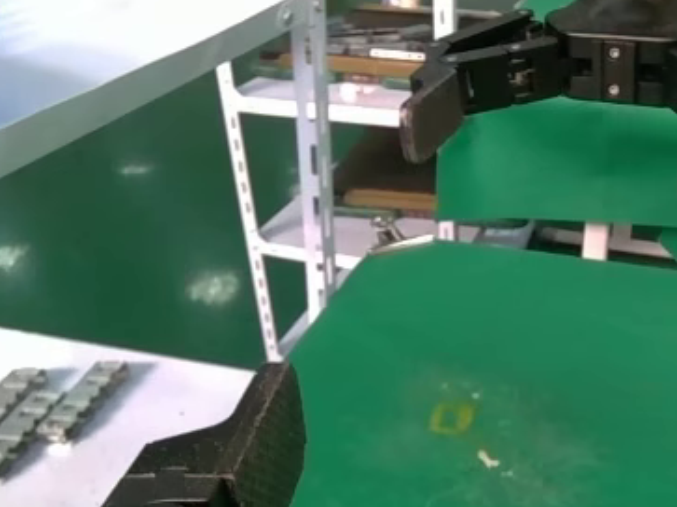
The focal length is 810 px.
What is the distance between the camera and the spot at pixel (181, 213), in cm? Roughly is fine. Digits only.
296
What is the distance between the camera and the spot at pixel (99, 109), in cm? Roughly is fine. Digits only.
46
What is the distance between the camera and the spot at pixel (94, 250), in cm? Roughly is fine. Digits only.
273
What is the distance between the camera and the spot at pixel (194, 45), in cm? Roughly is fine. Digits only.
52
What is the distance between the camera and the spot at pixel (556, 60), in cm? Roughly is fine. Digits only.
33
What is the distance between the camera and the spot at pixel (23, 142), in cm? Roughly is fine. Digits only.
41
